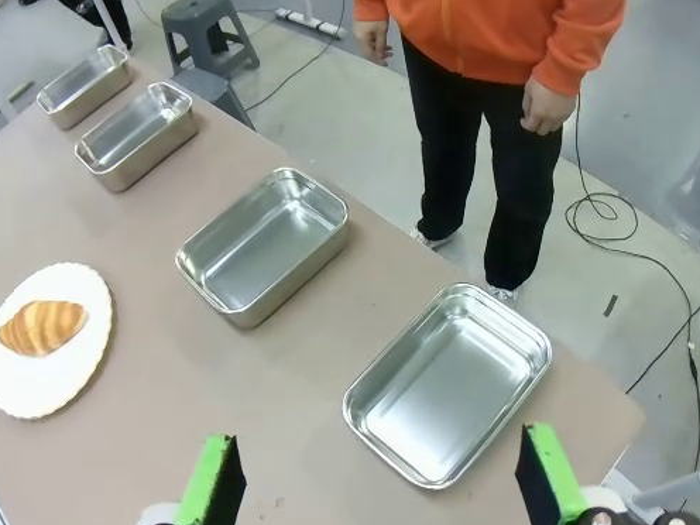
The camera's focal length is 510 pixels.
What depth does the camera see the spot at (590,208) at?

1.660m

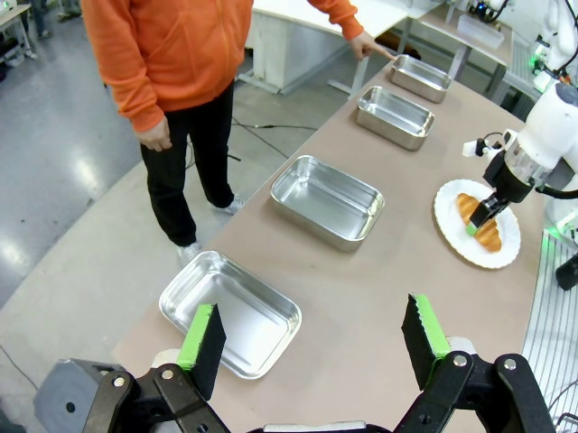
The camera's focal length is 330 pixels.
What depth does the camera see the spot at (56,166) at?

1.752m

